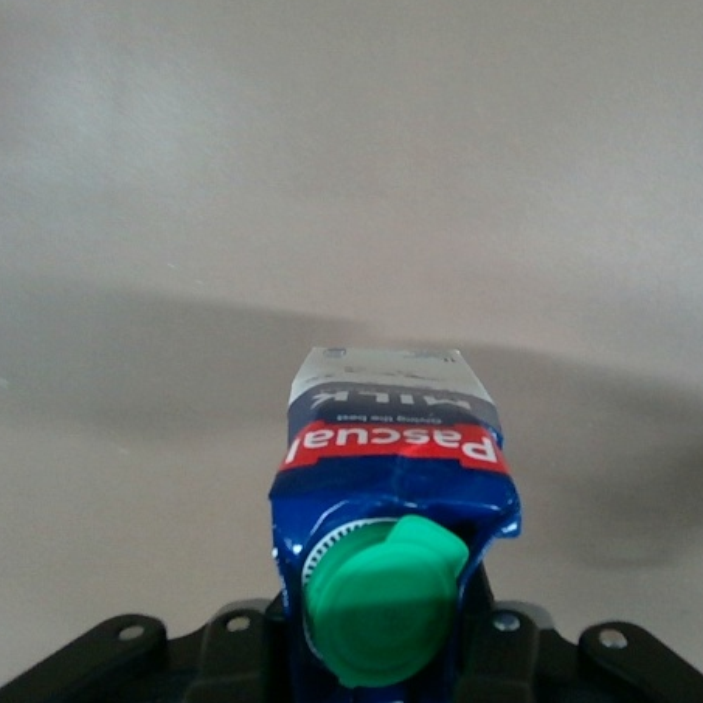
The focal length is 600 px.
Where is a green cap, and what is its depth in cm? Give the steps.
Pixel: (382, 588)
Edges: (359, 684), (399, 520)
Size in pixels = sqrt((399 - 359)^2 + (684 - 520)^2) = 169 px
True size ≈ 3.3 cm
Distance from the camera = focal length * true size / size in pixels = 600 * 3.3 / 169 = 11.7 cm
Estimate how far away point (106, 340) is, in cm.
37.7
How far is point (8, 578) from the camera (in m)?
0.41
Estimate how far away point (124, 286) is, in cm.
37.0
